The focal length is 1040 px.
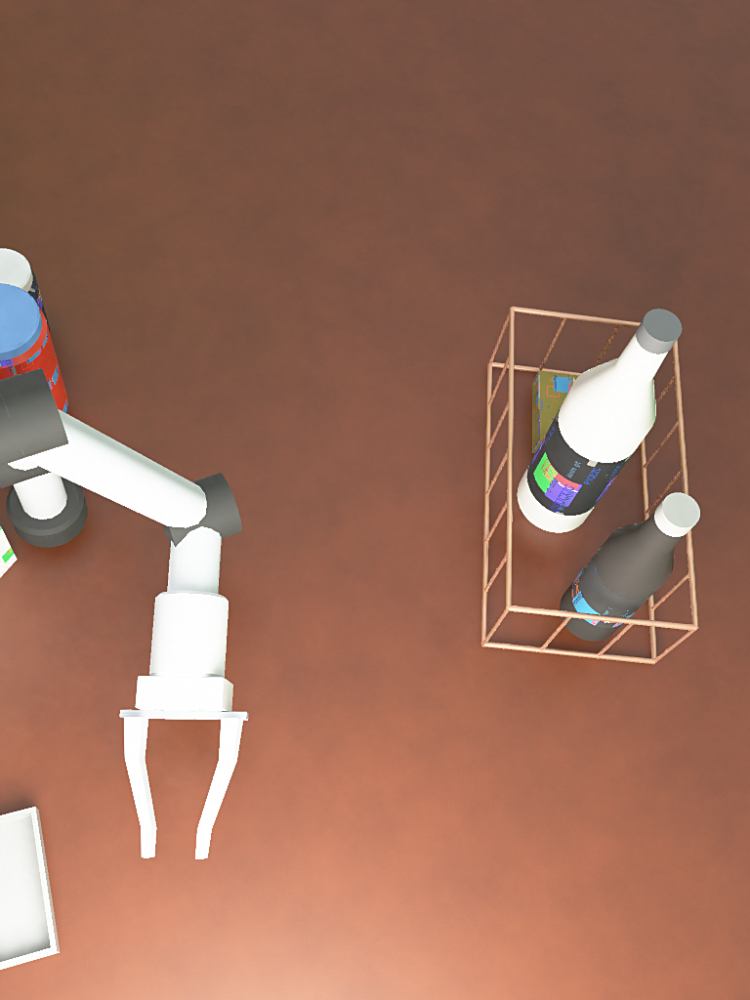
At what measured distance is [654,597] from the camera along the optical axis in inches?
40.07

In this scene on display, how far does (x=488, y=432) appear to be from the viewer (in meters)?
1.070

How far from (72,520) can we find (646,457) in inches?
22.89

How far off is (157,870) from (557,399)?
0.590 m

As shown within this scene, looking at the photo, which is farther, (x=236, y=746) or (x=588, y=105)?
(x=588, y=105)

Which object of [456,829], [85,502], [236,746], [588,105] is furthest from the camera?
[588,105]

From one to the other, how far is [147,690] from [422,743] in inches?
10.37

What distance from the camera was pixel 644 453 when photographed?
1.082 m

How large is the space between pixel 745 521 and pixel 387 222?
0.513 meters

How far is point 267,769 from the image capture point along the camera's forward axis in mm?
902

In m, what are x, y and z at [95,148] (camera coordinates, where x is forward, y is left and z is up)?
(1.178, 0.318, 0.399)

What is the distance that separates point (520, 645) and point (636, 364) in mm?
300

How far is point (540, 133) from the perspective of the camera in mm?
1273

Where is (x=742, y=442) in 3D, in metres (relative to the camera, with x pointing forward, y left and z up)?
(1.109, -0.393, 0.061)

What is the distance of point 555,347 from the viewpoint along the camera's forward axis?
1135 mm

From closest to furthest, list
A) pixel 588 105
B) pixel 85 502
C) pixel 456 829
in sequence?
1. pixel 456 829
2. pixel 85 502
3. pixel 588 105

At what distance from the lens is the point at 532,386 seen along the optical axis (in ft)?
3.627

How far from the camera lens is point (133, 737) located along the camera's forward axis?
2.618 ft

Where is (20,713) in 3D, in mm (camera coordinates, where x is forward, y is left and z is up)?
(897, 306, -184)

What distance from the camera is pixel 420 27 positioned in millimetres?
1328

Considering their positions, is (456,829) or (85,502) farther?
(85,502)

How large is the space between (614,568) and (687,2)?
3.094 feet
